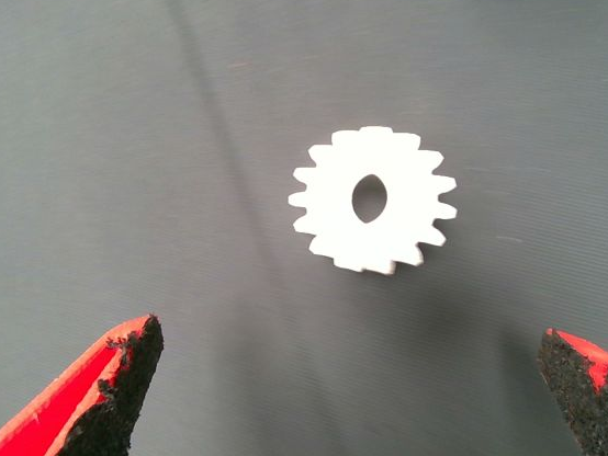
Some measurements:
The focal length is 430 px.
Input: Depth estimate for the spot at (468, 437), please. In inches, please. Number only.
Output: 5.0
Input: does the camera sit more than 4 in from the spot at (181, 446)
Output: yes
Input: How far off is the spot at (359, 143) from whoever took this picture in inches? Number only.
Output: 4.8
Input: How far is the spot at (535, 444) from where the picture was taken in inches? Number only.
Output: 4.9
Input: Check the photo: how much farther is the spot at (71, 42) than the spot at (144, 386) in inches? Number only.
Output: 3.5
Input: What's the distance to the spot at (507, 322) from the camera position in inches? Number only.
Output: 5.1
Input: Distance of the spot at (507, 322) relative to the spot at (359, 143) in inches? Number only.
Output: 2.8
